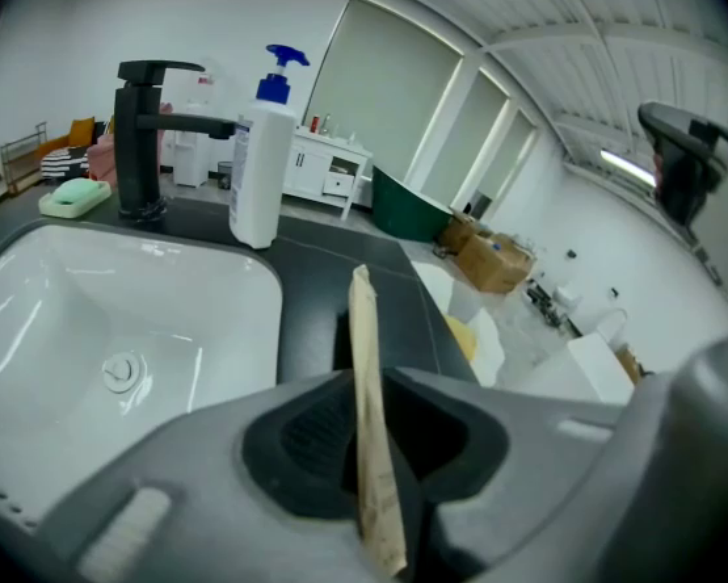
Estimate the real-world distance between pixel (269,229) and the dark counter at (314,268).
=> About 2.3 inches.
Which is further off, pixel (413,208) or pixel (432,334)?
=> Pixel (413,208).
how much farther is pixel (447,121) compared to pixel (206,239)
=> About 68.1 inches.
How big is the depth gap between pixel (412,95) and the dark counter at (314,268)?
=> About 57.1 inches.
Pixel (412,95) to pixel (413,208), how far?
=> About 55.9 inches.
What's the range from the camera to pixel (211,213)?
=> About 7.4 inches.
